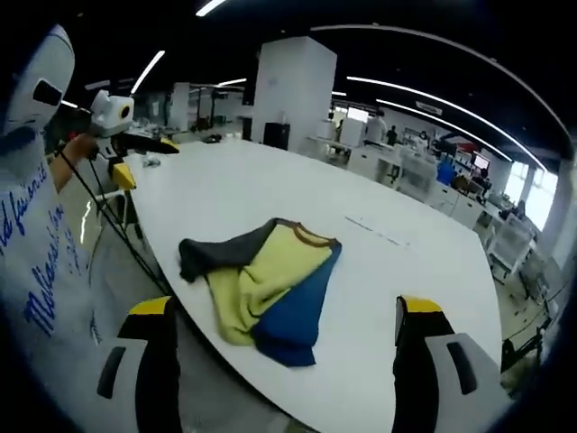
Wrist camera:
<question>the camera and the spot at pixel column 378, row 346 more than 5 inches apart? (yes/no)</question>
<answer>yes</answer>
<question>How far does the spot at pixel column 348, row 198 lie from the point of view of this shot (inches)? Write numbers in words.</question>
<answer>thirty-two inches</answer>
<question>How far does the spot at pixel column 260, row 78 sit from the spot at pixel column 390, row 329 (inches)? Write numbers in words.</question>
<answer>one hundred fifty inches</answer>
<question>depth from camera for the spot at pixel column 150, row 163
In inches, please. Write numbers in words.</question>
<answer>thirty-seven inches</answer>
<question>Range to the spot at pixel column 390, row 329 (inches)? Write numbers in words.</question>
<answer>eleven inches</answer>
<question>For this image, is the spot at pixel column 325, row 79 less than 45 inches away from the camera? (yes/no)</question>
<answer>no</answer>
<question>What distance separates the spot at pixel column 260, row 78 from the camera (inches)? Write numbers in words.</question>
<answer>one hundred eleven inches</answer>
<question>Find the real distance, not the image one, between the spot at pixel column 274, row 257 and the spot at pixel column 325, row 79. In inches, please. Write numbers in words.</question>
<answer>one hundred forty-one inches</answer>
